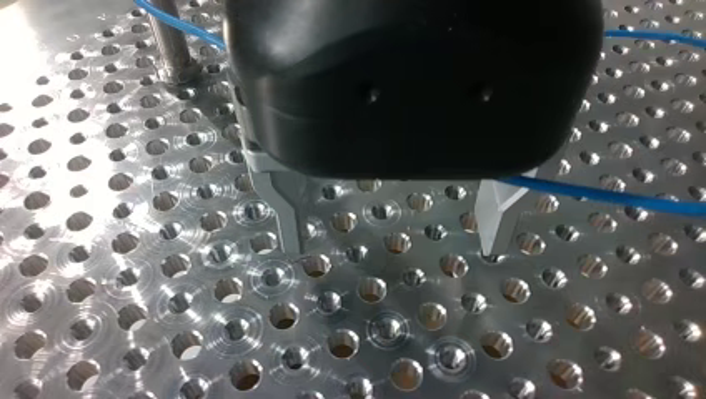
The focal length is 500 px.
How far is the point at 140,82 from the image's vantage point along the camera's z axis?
220mm

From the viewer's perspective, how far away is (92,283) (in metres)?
0.16

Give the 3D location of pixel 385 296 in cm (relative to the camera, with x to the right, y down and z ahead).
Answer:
(0.8, 2.5, 15.8)

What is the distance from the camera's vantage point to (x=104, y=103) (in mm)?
211

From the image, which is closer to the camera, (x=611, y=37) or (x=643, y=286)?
(x=643, y=286)

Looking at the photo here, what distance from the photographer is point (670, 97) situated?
0.22 metres

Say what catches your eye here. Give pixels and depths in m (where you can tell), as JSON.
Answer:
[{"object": "blue cable", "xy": [583, 192]}, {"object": "upright post", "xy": [170, 42], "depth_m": 0.204}]

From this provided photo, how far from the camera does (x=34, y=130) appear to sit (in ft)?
0.66

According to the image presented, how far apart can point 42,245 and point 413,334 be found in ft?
0.41

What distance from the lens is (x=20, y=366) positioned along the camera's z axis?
0.14 meters

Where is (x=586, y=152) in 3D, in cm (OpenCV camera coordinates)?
(8.9, -2.5, 19.9)

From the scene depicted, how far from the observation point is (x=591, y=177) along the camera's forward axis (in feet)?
0.62

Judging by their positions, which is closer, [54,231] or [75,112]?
[54,231]

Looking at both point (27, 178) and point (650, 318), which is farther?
point (27, 178)

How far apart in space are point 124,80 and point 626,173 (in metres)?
0.21

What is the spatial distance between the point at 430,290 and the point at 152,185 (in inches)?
4.19

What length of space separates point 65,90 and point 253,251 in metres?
0.12

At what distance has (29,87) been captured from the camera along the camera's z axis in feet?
0.71
